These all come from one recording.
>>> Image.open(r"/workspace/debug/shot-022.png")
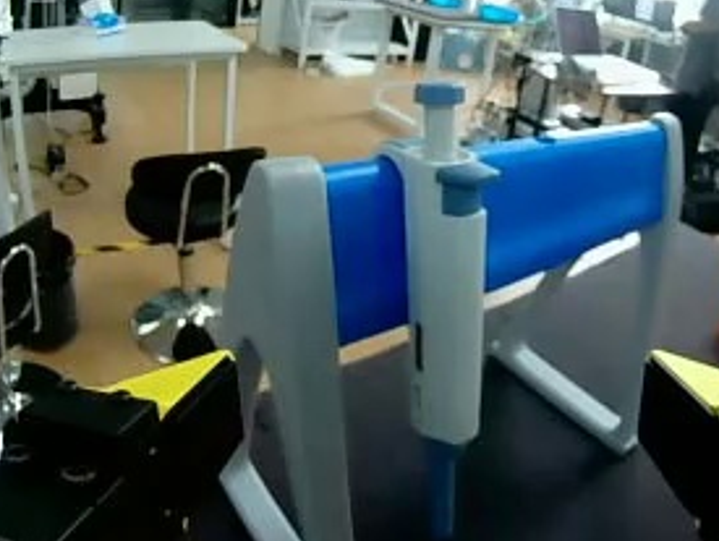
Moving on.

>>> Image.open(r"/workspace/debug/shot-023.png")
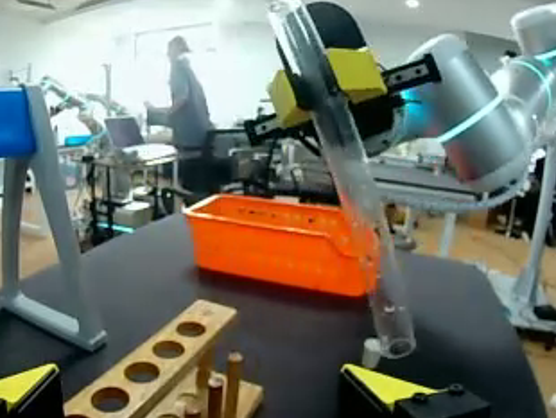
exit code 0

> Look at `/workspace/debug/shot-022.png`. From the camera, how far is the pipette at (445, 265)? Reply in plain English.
Along the camera's viewing axis, the pipette at (445, 265) is 19.6 cm out.
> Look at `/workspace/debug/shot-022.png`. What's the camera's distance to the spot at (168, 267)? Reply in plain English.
From the look of it, the spot at (168, 267) is 188.7 cm from the camera.
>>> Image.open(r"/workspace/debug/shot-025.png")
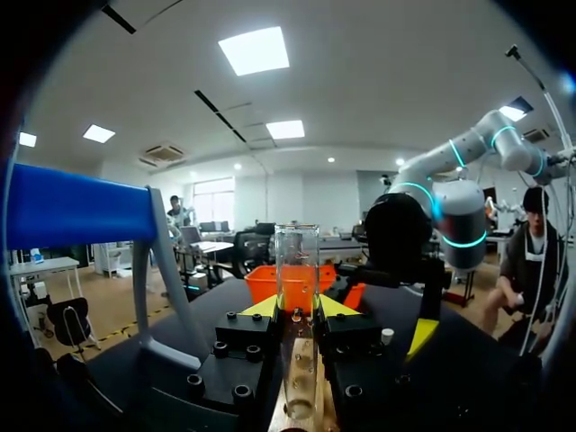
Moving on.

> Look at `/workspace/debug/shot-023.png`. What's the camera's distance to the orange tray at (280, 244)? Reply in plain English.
The estimated depth of the orange tray at (280, 244) from the camera is 52.8 cm.
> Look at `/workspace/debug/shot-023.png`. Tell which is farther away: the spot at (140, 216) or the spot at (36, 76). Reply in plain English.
Ranking the spot at (140, 216) and the spot at (36, 76) by depth, the farther comes out as the spot at (36, 76).
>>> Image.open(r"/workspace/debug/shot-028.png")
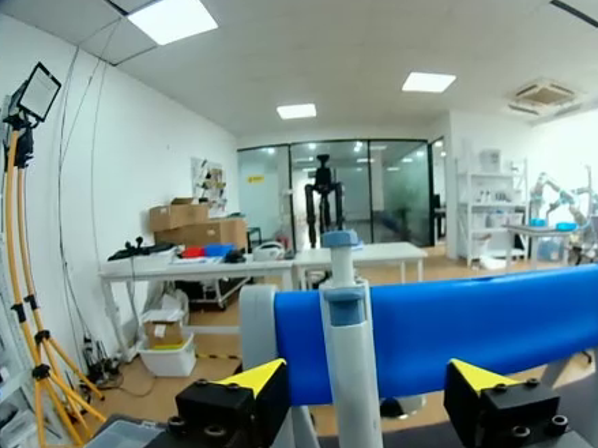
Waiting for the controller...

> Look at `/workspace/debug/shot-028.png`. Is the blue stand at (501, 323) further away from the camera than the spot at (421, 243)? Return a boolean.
False
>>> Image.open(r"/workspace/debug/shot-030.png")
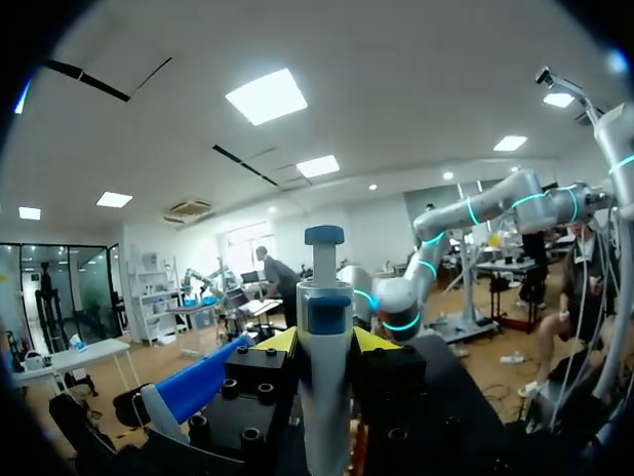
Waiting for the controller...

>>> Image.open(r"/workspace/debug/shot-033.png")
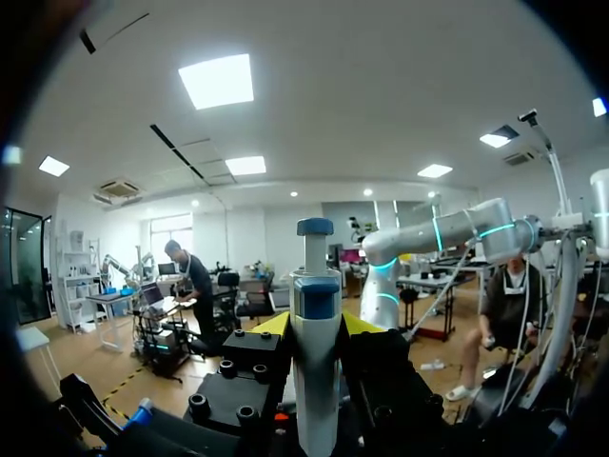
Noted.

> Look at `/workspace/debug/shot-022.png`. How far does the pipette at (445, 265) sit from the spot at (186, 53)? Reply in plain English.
The estimated distance from the pipette at (445, 265) to the spot at (186, 53) is 156.8 cm.
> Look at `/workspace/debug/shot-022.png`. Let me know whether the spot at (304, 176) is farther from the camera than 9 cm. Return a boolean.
True
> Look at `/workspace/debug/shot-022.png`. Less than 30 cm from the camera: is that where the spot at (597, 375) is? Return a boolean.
False
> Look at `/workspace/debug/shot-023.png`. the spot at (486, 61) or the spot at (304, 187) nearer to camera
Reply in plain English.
Measured from the camera, the closer of the spot at (486, 61) and the spot at (304, 187) is the spot at (304, 187).
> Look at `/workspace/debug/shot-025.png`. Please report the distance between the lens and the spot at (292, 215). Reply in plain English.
The depth of the spot at (292, 215) is 533.1 cm.
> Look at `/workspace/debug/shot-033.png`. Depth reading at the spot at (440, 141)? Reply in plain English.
In camera coordinates, the spot at (440, 141) has a depth of 239.6 cm.
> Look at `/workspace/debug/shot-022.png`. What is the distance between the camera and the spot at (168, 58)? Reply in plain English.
The picture puts the spot at (168, 58) at a depth of 149.3 cm.
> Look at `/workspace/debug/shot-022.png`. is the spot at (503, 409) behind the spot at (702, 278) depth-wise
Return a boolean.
False
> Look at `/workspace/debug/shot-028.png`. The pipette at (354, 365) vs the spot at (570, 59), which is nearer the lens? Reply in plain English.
Between the pipette at (354, 365) and the spot at (570, 59), the one that comes first in depth is the pipette at (354, 365).
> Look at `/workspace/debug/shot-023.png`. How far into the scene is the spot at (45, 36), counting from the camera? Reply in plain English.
Measured from the camera, the spot at (45, 36) is 430.5 cm away.
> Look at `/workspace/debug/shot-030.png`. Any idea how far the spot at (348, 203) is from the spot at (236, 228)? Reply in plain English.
The 3D distance between the spot at (348, 203) and the spot at (236, 228) comes to 320.4 cm.
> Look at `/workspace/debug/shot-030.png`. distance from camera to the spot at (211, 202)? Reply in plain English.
Seen from the camera, the spot at (211, 202) lies at a depth of 394.6 cm.
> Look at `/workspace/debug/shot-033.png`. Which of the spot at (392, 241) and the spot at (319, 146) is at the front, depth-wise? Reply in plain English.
Checking the spot at (392, 241) against the spot at (319, 146), the one with less depth is the spot at (392, 241).
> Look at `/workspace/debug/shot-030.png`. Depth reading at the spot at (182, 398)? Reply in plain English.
The spot at (182, 398) sits 21.2 cm from the camera.
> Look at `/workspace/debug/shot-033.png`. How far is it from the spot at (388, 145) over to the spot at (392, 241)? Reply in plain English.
Between the spot at (388, 145) and the spot at (392, 241), the distance is 267.9 cm.
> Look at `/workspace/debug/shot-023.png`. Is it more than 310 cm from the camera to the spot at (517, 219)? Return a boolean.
True
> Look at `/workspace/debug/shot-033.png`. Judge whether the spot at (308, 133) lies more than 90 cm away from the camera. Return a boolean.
True
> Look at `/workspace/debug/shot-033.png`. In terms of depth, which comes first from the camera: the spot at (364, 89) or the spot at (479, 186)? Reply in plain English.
Out of the spot at (364, 89) and the spot at (479, 186), closest to the camera is the spot at (364, 89).
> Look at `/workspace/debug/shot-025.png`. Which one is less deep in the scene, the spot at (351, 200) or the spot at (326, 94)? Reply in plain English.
Looking at the spot at (351, 200) and the spot at (326, 94), the camera sits closer to the spot at (326, 94).
